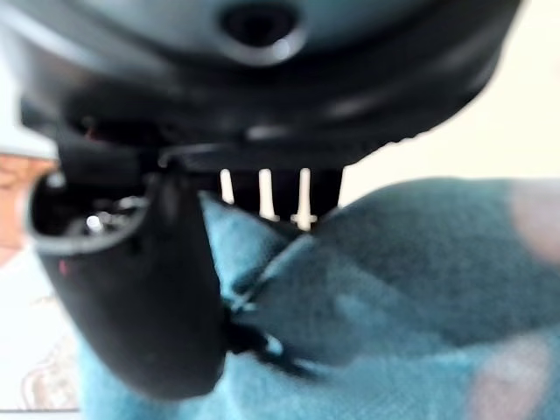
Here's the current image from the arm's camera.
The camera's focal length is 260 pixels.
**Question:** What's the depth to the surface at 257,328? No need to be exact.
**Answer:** Around 9 cm.

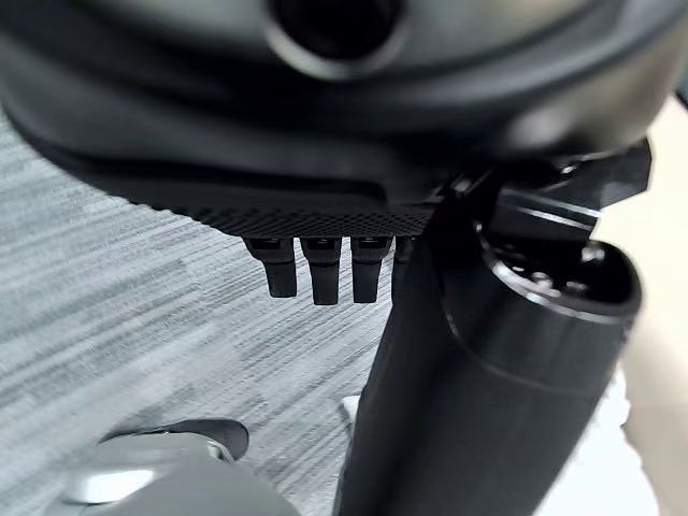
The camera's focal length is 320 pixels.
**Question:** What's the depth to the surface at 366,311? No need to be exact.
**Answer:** Around 65 cm.

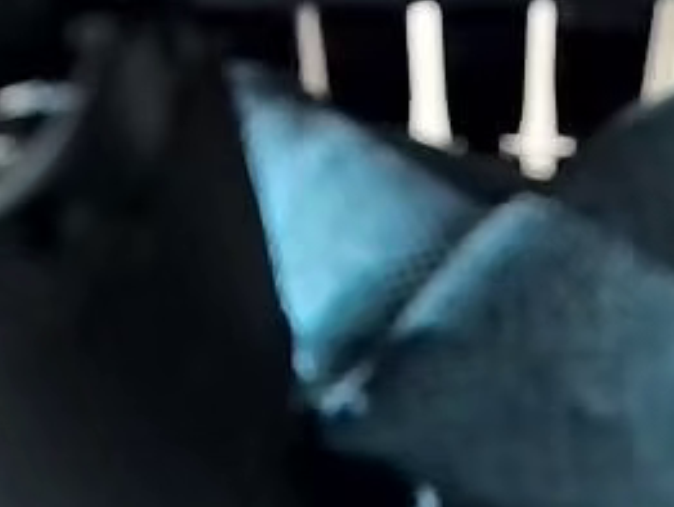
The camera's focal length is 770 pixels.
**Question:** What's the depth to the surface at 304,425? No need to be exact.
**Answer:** Around 9 cm.

